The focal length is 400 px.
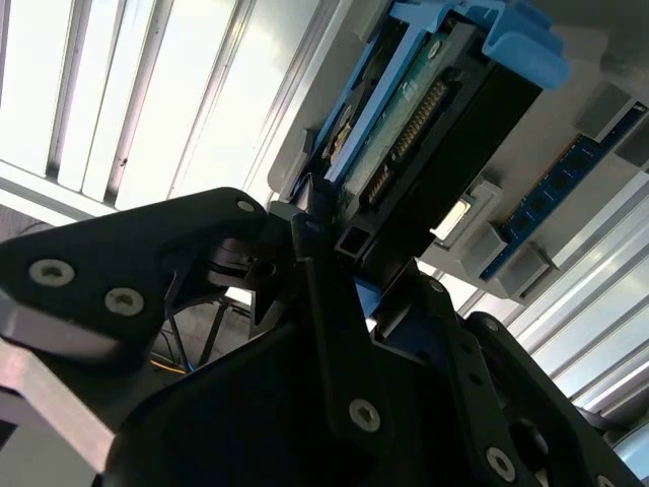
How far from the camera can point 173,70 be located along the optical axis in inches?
9.35

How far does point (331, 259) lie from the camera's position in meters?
0.105

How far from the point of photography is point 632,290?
31.3 cm

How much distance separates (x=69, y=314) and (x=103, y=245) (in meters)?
0.019

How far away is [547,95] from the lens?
0.230 metres

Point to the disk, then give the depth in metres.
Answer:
(426, 113), 0.095 metres

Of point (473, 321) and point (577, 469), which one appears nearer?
point (577, 469)

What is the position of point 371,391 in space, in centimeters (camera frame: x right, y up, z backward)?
(0.9, -2.6, -7.0)

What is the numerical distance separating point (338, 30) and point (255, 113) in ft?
0.226

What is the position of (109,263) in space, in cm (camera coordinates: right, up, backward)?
(-3.9, -0.4, -7.3)

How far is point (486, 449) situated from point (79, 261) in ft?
0.256

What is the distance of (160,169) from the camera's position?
27.1 centimetres

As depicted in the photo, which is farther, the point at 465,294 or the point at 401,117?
the point at 465,294

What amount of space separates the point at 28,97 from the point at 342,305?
0.877 ft

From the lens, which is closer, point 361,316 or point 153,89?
point 361,316

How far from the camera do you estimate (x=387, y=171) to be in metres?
0.102

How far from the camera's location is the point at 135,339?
6.3cm

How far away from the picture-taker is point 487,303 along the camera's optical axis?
323 millimetres
